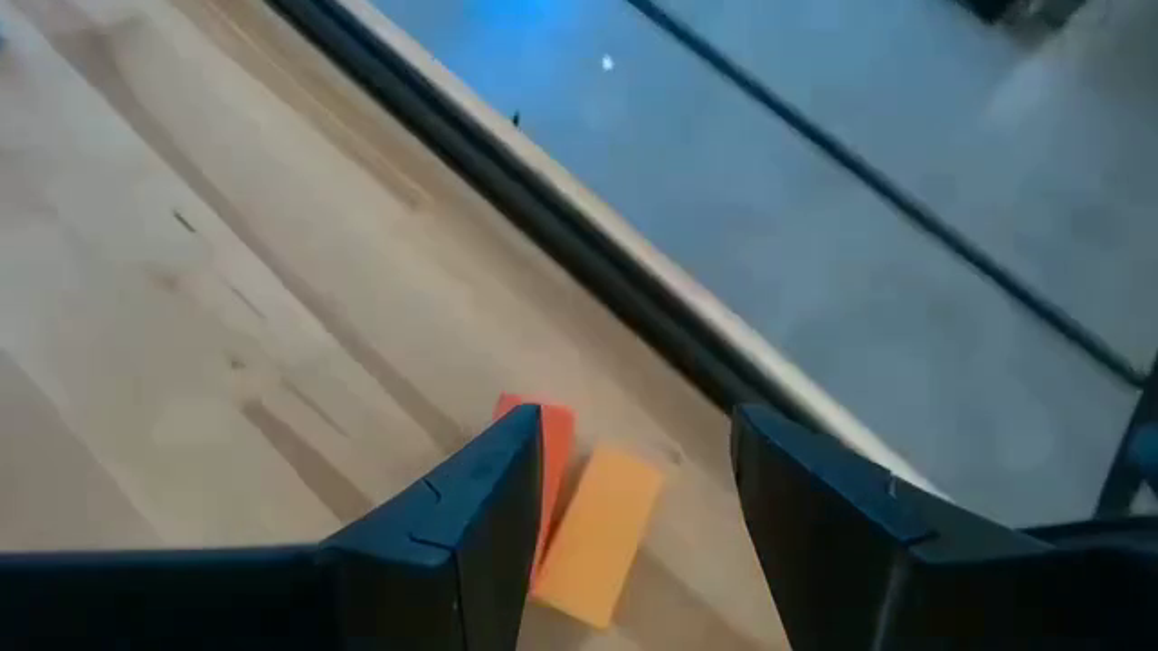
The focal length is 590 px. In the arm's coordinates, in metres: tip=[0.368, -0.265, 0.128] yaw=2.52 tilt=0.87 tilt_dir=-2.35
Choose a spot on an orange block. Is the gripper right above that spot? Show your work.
Orange block: pixel (597, 525)
Going straight down, the gripper lands at: (562, 531)
Offset right in the picture ≈ 0.013 m
Offset up in the picture ≈ 0.003 m
Picture right, in the arm's axes = (cos(yaw), sin(yaw)) = (cos(2.52), sin(2.52)) = (-0.813, 0.582)
Picture up, in the arm's axes = (-sin(yaw), cos(yaw)) = (-0.582, -0.813)
Move = offset right × picture right + offset up × picture up = 0.013 × (-0.813, 0.582) + 0.003 × (-0.582, -0.813) = (-0.012, 0.005) m
Goal = tip + move = (0.368, -0.265) + (-0.012, 0.005) = (0.356, -0.260) m
Distance to move = √((-0.012)² + 0.005²) = 0.013 m
Lined up (within 0.02 m)? 0.013 < 0.02, so yes
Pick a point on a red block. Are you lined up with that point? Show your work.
Red block: pixel (558, 440)
Going straight down, the gripper lands at: (562, 531)
Offset right in the picture ≈ -0.004 m
Offset up in the picture ≈ 0.030 m
Picture right, in the arm's axes = (cos(yaw), sin(yaw)) = (cos(2.52), sin(2.52)) = (-0.813, 0.582)
Picture up, in the arm's axes = (-sin(yaw), cos(yaw)) = (-0.582, -0.813)
Move = offset right × picture right + offset up × picture up = -0.004 × (-0.813, 0.582) + 0.030 × (-0.582, -0.813) = (-0.014, -0.027) m
Goal = tip + move = (0.368, -0.265) + (-0.014, -0.027) = (0.354, -0.292) m
Distance to move = √((-0.014)² + (-0.027)²) = 0.030 m
Lined up (within 0.02 m)? 0.030 ≥ 0.02, so no
